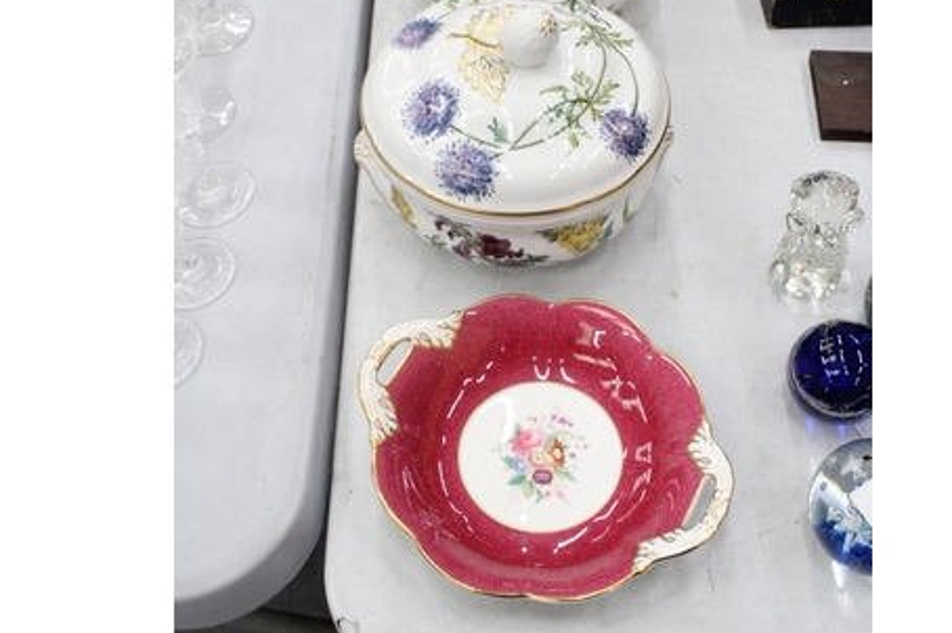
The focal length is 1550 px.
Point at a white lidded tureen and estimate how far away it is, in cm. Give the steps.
Position in the image: (514, 124)
Opposite edges: (363, 124), (669, 124)
Size in the image = 669 - 363 = 306 px
True size ≈ 21.7 cm
Distance from the camera = focal length * true size / size in the image = 1550 * 21.7 / 306 = 109.9 cm
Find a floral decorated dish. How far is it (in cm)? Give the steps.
Position in the image: (539, 447)
Opposite edges: (359, 393), (728, 506)
Size in the image = sqrt((728 - 359)^2 + (506 - 393)^2) = 386 px
True size ≈ 26.7 cm
Distance from the camera = focal length * true size / size in the image = 1550 * 26.7 / 386 = 107.2 cm
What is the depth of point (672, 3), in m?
1.395
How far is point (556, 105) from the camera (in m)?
1.092
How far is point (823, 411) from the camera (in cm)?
109.3
